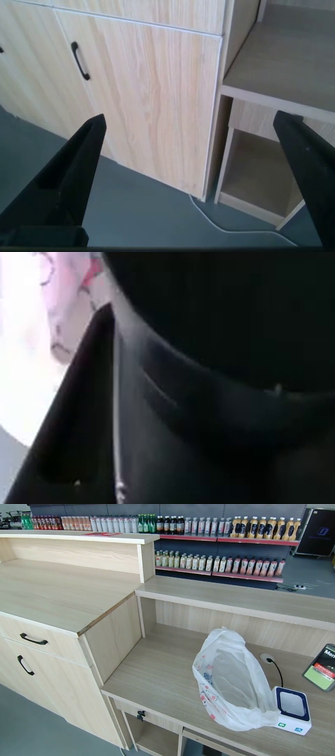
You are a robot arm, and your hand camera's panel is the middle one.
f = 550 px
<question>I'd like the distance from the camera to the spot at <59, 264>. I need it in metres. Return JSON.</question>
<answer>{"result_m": 0.405}</answer>
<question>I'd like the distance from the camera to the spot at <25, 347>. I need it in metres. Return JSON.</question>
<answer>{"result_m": 0.342}</answer>
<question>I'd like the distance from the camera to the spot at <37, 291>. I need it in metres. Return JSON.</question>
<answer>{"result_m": 0.376}</answer>
